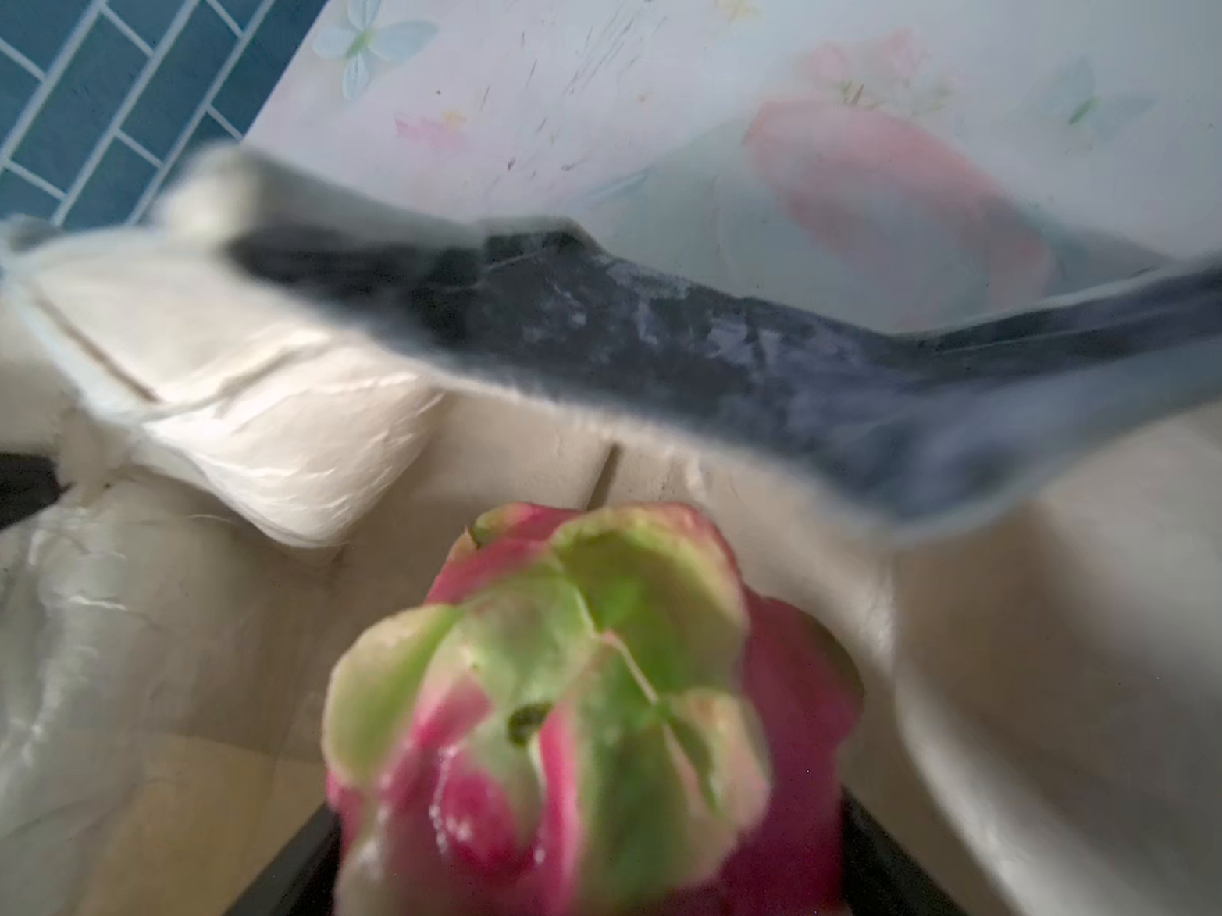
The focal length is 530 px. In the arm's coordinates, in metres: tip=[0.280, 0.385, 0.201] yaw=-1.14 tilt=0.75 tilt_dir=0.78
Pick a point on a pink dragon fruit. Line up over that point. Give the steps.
Pink dragon fruit: at (545, 714)
Spot straight below the gripper: (572, 791)
Offset right in the picture ≈ 0.009 m (measured parallel to the ground, though from here the point appears left of the landing spot)
Offset up in the picture ≈ 0.018 m
Picture right, in the arm's axes = (cos(yaw), sin(yaw)) = (cos(-1.14), sin(-1.14)) = (0.418, -0.909)
Picture up, in the arm's axes = (-sin(yaw), cos(yaw)) = (0.909, 0.418)
Move = offset right × picture right + offset up × picture up = 0.009 × (0.418, -0.909) + 0.018 × (0.909, 0.418) = (0.020, -0.001) m
New position = tip + move = (0.280, 0.385) + (0.020, -0.001) = (0.300, 0.384) m
Length of the move = √(0.020² + (-0.001)²) = 0.02002 m
Lined up before the move (within 0.02 m)? 0.02002 ≥ 0.02, so no
